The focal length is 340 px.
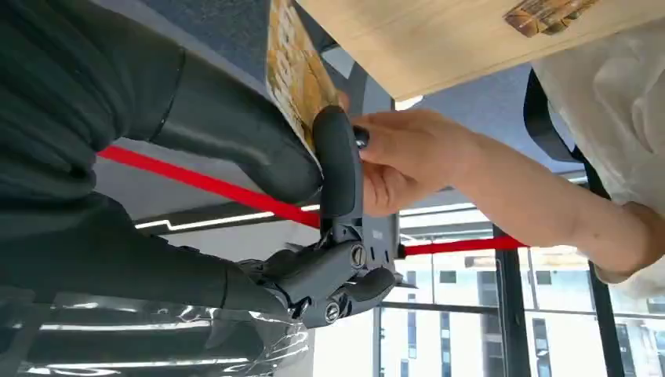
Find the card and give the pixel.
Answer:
(296,75)

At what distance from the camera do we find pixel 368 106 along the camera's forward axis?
4.548ft

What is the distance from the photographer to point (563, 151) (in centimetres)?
84.3
